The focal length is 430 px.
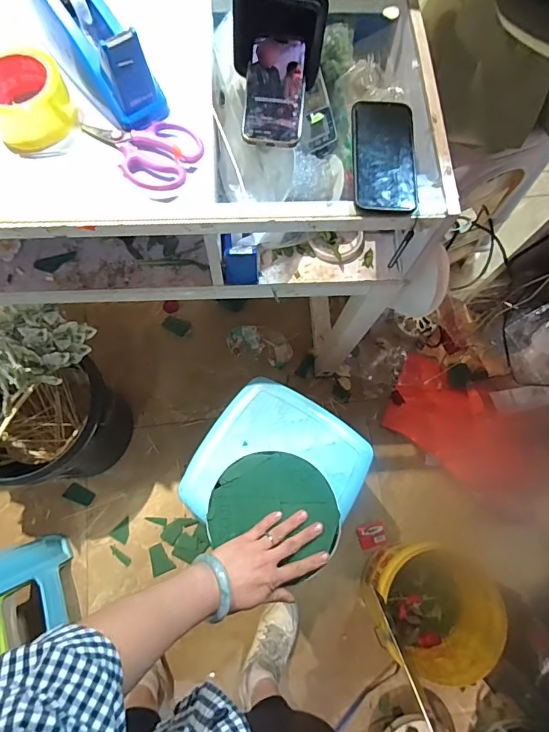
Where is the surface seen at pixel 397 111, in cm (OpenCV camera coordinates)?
(15.7, -32.3, 54.6)

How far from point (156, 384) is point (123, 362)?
0.115m

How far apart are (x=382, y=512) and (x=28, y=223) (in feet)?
3.435

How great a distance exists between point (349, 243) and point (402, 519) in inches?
31.87

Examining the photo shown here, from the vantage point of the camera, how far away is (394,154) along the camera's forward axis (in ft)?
1.726

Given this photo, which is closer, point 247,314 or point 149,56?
point 149,56

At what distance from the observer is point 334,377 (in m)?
1.231

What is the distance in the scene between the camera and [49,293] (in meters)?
0.657

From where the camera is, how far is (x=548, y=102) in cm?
75.5

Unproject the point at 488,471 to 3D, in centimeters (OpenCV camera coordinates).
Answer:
(58.7, 29.0, 118.2)

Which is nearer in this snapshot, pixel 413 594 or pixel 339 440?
pixel 339 440

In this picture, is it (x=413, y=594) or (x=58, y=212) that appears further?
(x=413, y=594)

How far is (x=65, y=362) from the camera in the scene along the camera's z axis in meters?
0.833

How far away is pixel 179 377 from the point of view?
1267 mm

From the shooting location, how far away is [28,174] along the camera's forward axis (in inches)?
20.54

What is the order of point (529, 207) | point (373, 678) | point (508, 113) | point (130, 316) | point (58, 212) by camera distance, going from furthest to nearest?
point (529, 207)
point (130, 316)
point (373, 678)
point (508, 113)
point (58, 212)

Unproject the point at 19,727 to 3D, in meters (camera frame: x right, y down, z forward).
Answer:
(-0.132, 0.187, 0.224)

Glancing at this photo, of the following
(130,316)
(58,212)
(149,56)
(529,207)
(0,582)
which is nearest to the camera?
(58,212)

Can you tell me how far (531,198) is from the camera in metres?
1.489

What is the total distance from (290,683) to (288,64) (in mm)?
1245

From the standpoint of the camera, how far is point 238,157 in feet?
1.946

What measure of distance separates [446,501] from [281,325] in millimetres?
672

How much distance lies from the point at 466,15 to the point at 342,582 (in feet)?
3.908
